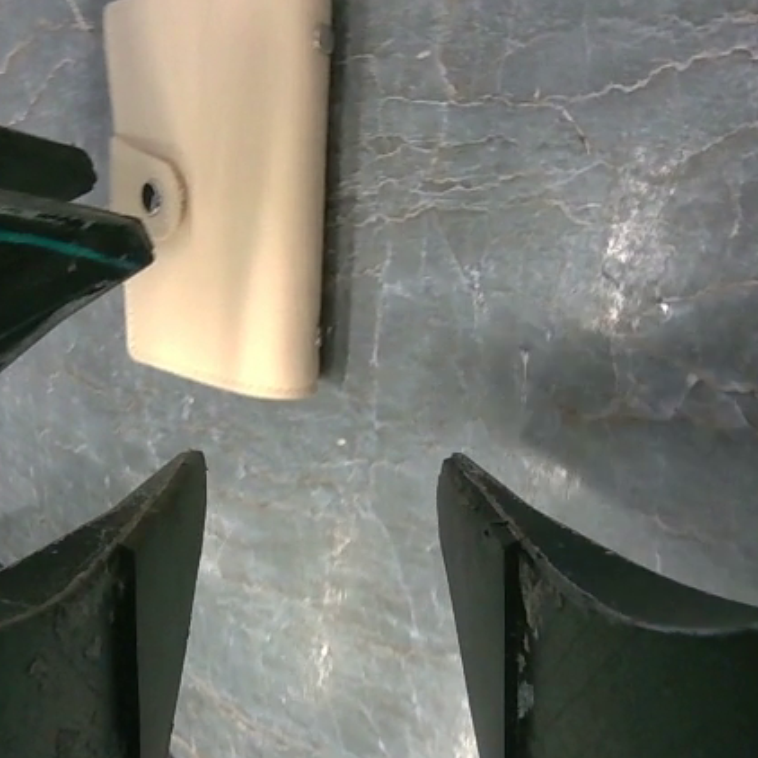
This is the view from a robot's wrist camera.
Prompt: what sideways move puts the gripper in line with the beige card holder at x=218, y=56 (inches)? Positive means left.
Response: 0.9

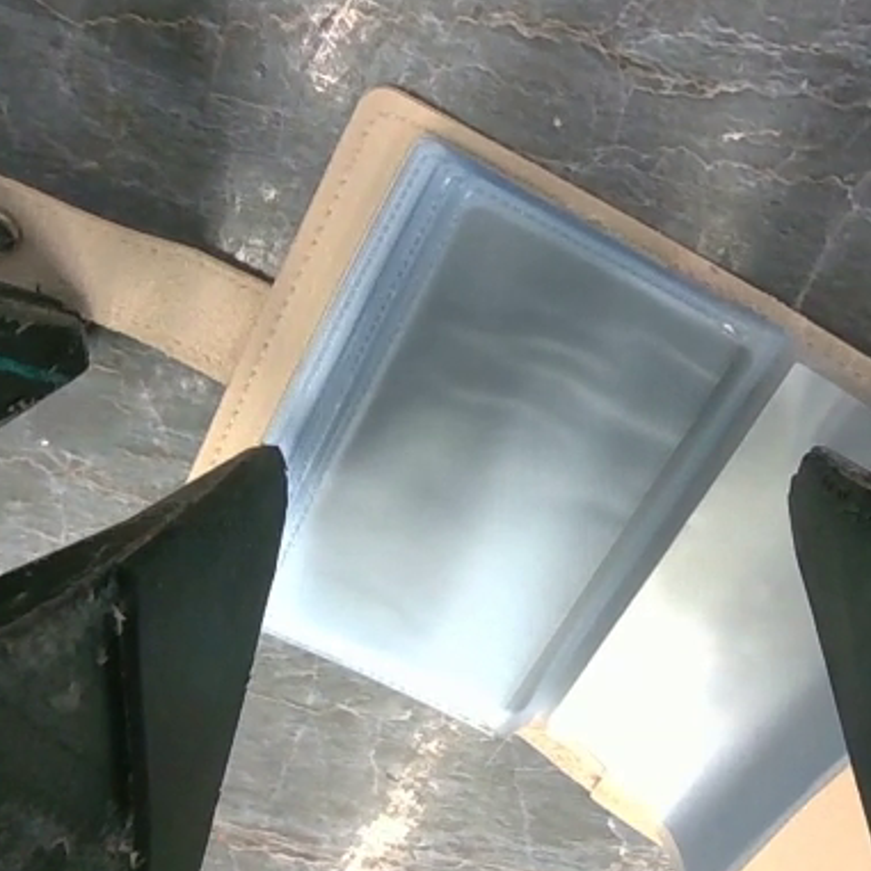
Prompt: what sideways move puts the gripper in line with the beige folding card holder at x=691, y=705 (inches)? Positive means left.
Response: -1.2

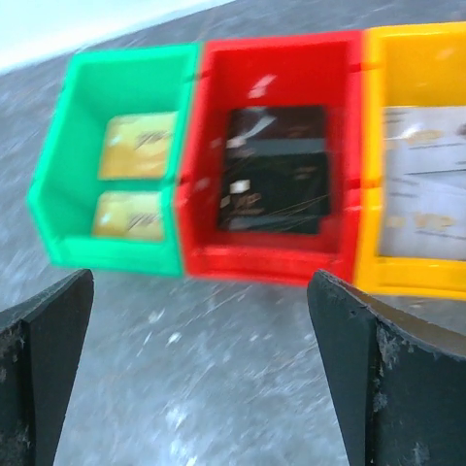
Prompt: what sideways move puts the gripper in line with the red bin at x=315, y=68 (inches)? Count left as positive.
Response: -3.6

